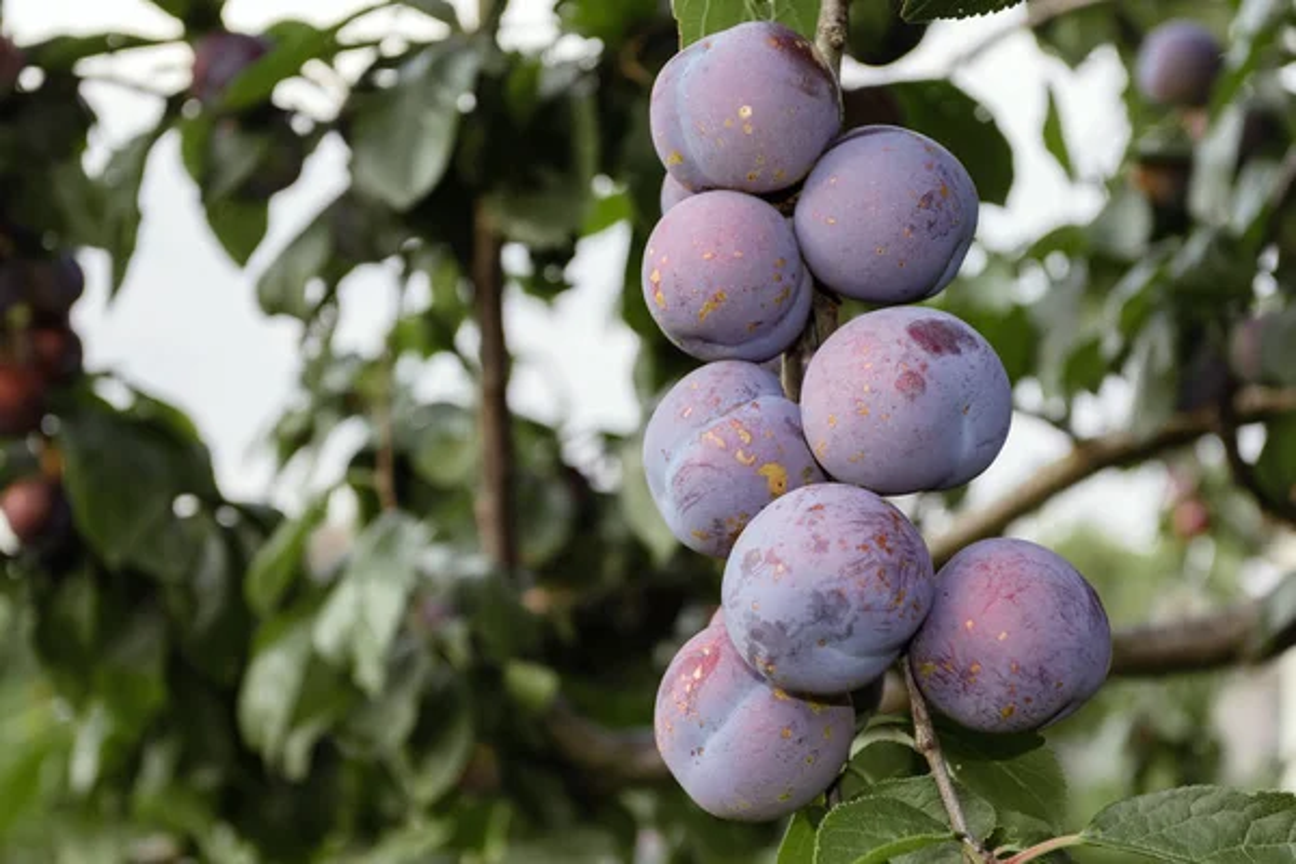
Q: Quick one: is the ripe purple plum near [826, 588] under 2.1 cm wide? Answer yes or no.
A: no
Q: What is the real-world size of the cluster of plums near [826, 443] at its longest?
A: I'd guess 16.6 cm.
